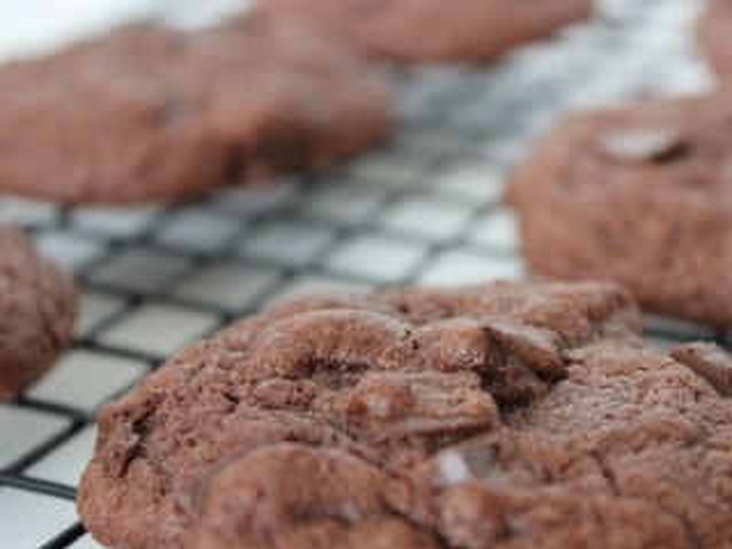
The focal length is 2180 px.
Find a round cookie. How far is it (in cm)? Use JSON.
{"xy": [460, 483], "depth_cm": 21.7}
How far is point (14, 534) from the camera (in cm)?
26.1
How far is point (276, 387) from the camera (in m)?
0.237
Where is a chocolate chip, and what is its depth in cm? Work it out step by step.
Location: (421, 405)
Opposite edges: (347, 405), (496, 407)
Apparent size = √((496 - 347)² + (407 - 405)²) = 149 px
Actual size ≈ 1.6 cm
Depth = focal length · actual size / apparent size = 2180 · 1.6 / 149 = 23.4 cm
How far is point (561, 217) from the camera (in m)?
0.301
